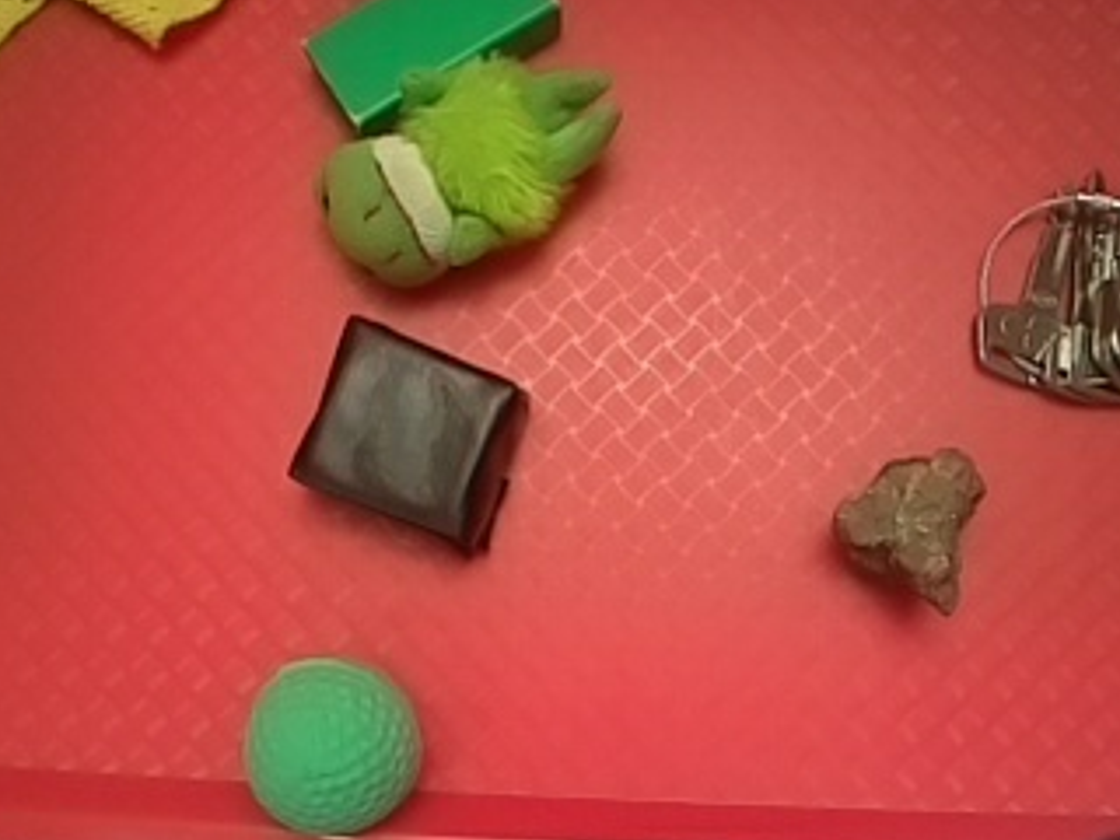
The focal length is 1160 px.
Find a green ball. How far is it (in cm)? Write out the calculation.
Pixel: (330, 747)
Edges: (246, 749), (421, 749)
Apparent size = 421 - 246 = 175 px
Real size ≈ 3.7 cm
Distance from the camera = focal length * real size / apparent size = 1160 * 3.7 / 175 = 24.5 cm
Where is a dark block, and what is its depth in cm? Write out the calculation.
Pixel: (411, 428)
Edges: (323, 396), (505, 476)
Apparent size = sqrt((505 - 323)^2 + (476 - 396)^2) = 199 px
Real size ≈ 4.6 cm
Distance from the camera = focal length * real size / apparent size = 1160 * 4.6 / 199 = 26.8 cm
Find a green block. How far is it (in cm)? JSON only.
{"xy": [432, 22], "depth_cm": 28.4}
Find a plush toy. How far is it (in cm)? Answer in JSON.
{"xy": [467, 162], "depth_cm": 27.1}
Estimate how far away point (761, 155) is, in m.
0.29
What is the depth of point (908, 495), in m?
0.26
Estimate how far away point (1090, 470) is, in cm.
28.1
